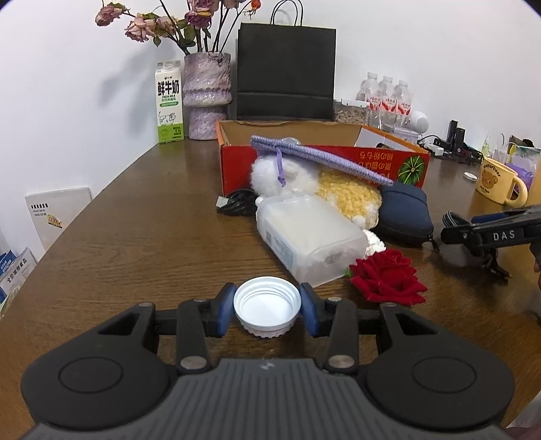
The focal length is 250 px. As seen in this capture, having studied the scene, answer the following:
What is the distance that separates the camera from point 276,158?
232 millimetres

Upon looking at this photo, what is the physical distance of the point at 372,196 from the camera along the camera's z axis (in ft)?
0.75

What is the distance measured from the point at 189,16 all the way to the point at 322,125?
0.40 meters

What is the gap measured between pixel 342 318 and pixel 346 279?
4.68 inches

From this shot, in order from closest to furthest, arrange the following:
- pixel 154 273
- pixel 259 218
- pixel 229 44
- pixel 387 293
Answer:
pixel 387 293 → pixel 154 273 → pixel 259 218 → pixel 229 44

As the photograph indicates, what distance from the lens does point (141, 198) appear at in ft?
1.08

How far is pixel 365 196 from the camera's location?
0.23m

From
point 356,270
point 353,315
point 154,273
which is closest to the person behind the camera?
point 353,315

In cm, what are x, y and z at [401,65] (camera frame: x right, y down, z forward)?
(45.2, -54.7, 64.3)

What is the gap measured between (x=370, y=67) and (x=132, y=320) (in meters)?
0.88

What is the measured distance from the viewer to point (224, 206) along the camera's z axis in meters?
0.28

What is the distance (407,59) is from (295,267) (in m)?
0.88

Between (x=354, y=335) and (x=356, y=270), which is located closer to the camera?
(x=354, y=335)

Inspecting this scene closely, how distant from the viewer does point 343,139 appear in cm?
53.9

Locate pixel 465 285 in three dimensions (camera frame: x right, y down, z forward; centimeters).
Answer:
(19.4, 5.8, 18.7)

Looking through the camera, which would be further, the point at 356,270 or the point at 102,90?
the point at 102,90

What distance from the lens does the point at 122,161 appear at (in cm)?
75.0

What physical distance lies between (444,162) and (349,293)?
0.69m

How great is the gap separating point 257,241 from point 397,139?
358mm

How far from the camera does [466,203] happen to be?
35.7 cm

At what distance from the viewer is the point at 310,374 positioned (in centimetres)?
5.5

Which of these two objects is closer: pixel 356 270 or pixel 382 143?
pixel 356 270

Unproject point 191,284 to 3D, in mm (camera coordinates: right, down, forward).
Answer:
(-62, 46, 193)
